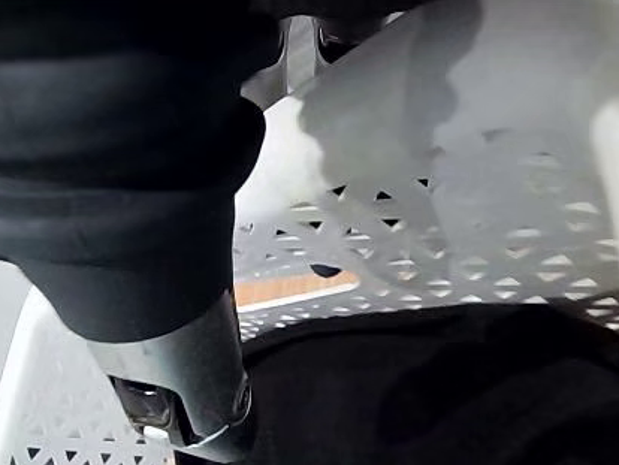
(1) Can you see whether the surface at [438, 313] or the surface at [455, 172] is farther from the camera?
A: the surface at [438, 313]
B: the surface at [455, 172]
Solution: A
(2) Give the range difference of the surface at [47, 461] relative to the surface at [607, 314].
A: 4.5 cm
B: 2.3 cm
Solution: A
(3) Looking at this photo, what's the depth of the surface at [328, 296]?
A: 9.0 cm
B: 18.6 cm
C: 12.9 cm
D: 6.2 cm
Solution: B
